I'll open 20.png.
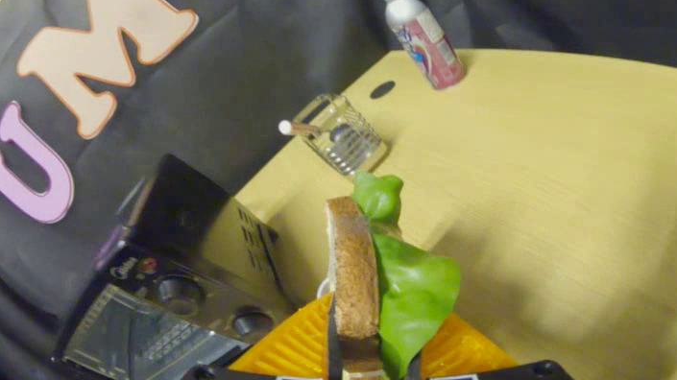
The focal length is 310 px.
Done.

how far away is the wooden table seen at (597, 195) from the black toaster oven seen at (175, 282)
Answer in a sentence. That's roughly 0.334 m.
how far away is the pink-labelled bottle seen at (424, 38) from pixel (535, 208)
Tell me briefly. Roughly 0.282 m.
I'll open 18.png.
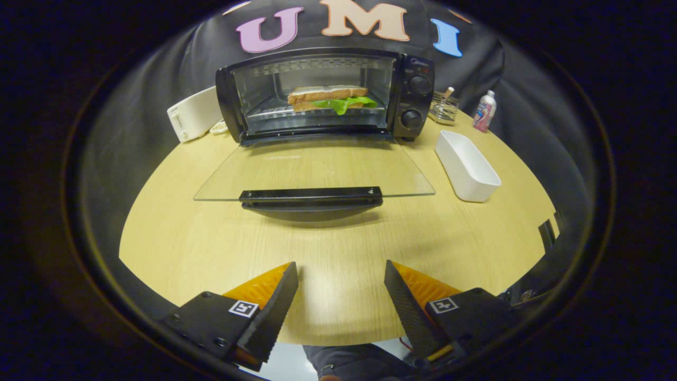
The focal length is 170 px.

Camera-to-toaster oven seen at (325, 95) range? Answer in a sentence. The toaster oven seen at (325, 95) sits about 0.220 m away.
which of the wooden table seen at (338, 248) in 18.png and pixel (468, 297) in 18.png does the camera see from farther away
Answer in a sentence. The wooden table seen at (338, 248) in 18.png is further away.
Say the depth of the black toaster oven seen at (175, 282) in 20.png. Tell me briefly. Looks like 0.191 m.
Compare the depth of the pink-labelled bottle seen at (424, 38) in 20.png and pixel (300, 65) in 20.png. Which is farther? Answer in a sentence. It's pixel (300, 65) in 20.png.
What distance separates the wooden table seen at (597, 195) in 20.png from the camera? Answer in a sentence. It's 0.197 m away.
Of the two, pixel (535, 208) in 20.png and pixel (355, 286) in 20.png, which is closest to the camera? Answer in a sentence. That's pixel (355, 286) in 20.png.
